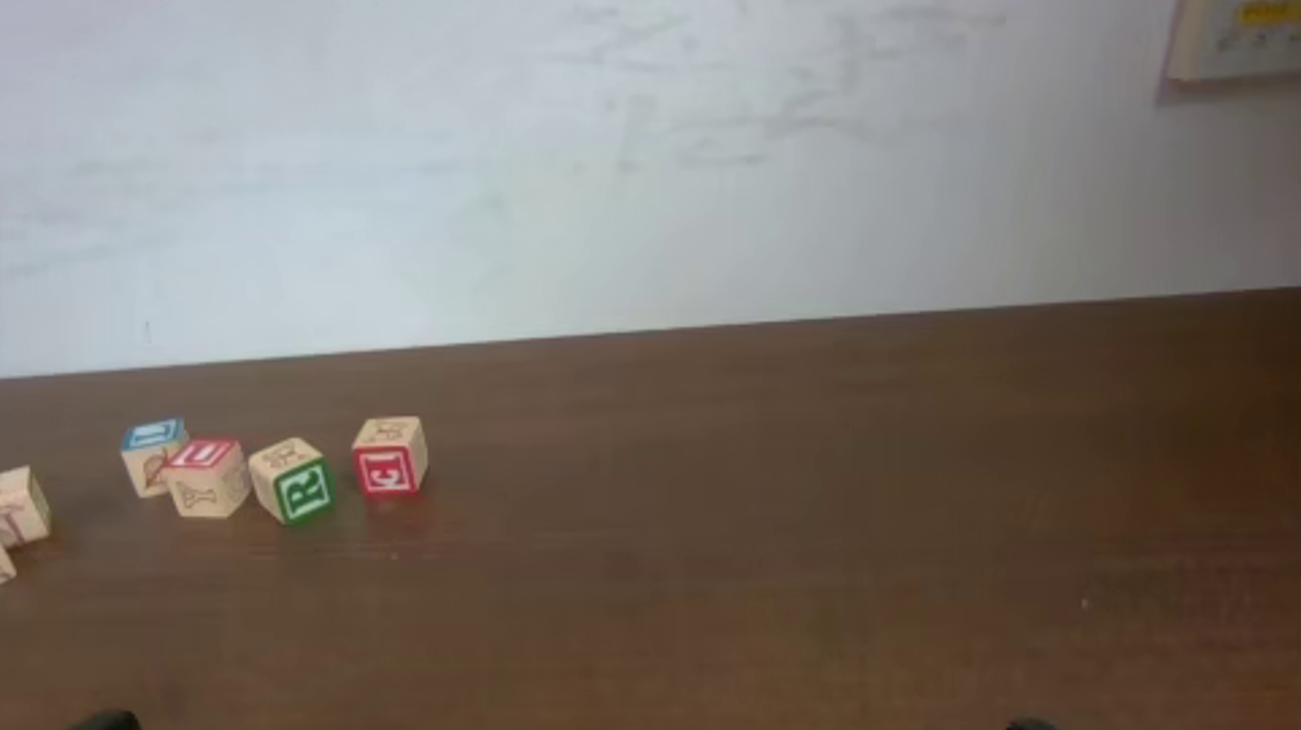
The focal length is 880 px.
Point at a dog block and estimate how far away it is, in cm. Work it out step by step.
Position in the image: (390, 450)
Opposite edges: (385, 420), (397, 492)
Size in the image = sqrt((397 - 385)**2 + (492 - 420)**2) = 73 px
Real size ~ 3.9 cm
Depth = focal length * real size / size in the image = 880 * 3.9 / 73 = 47.0 cm
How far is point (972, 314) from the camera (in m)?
0.608
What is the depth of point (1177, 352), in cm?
53.2
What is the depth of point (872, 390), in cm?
52.2
